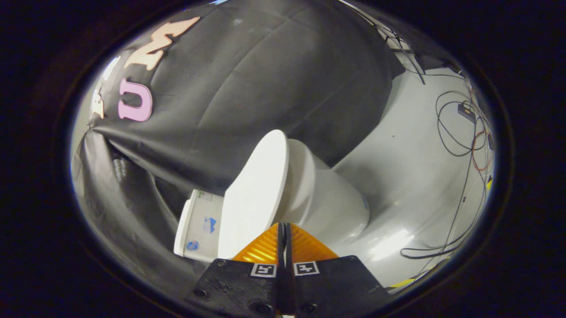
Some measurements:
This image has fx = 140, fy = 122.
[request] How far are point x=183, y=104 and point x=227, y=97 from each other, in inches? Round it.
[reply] About 8 in.
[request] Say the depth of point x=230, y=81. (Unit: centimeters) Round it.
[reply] Close to 35 cm.
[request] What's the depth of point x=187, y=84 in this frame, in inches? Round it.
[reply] About 13 in.
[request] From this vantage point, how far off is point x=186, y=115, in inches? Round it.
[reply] Roughly 16 in.
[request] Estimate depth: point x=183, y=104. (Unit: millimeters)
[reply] Around 384 mm.
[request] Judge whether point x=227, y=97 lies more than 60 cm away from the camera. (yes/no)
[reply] No
